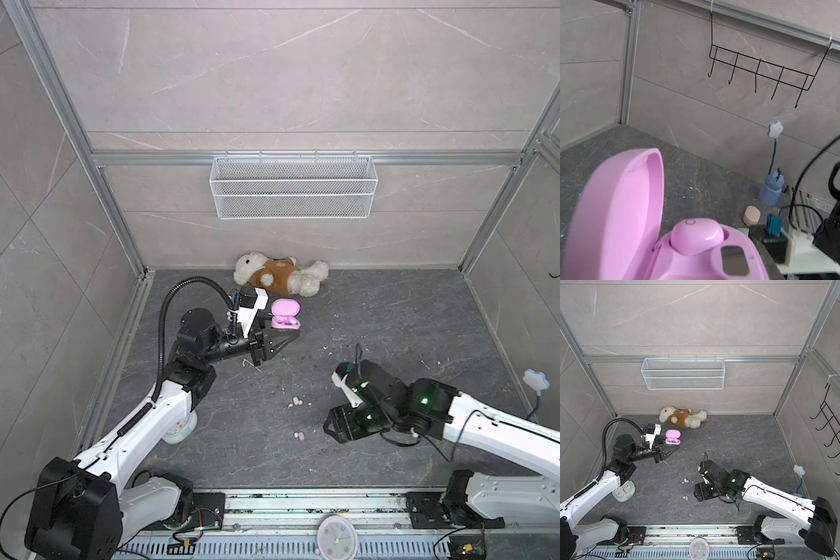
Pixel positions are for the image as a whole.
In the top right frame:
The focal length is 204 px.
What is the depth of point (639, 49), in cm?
77.7
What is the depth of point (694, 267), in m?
0.067
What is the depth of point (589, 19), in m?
0.588
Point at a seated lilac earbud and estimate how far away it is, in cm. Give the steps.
Pixel: (696, 235)
Opposite edges: (670, 241), (723, 230)
Size in pixels = sqrt((723 - 670)**2 + (241 - 230)**2) = 54 px
True size ~ 2.1 cm
Depth = focal length * true size / size in pixels = 204 * 2.1 / 54 = 7.9 cm
